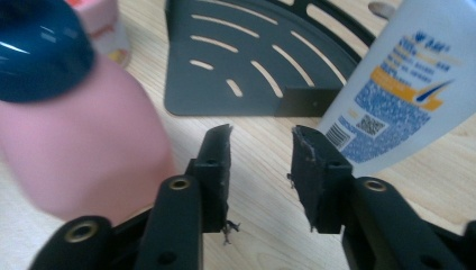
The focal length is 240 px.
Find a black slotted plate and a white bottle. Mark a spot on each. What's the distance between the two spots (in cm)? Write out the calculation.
Black slotted plate: at (241, 41), depth: about 28.3 cm
White bottle: at (405, 99), depth: about 12.3 cm
Difference across the image: about 12.1 cm
Depth difference = 28.3 - 12.3 = 16.0 cm
Distance = sqrt(difference across the image^2 + depth difference^2) = sqrt(12.1^2 + 16.0^2) = 20.1 cm
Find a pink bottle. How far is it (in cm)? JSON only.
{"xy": [84, 144], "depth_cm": 10.0}
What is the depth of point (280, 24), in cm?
30.9
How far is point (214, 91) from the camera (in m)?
0.236
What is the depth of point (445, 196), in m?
0.207
